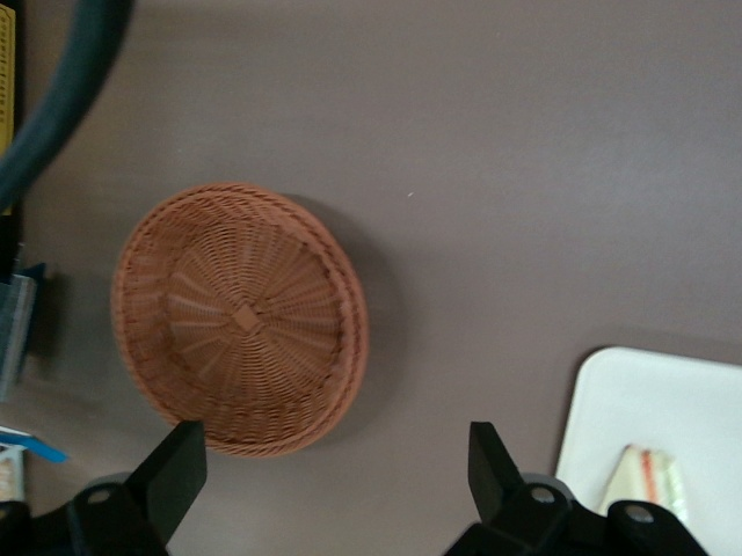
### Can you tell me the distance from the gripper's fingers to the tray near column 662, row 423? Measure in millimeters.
406 mm.

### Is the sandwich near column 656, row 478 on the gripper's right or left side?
Right.

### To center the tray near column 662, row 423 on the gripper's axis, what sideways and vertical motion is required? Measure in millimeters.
294 mm to the right, then 127 mm down.

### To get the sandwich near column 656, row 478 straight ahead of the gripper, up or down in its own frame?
Down.

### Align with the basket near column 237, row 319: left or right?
Left.

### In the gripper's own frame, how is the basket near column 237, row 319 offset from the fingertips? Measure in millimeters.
141 mm to the left, then 45 mm down, then 343 mm forward.

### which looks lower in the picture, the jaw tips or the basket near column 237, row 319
The jaw tips.

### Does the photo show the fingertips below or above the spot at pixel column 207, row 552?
Above.

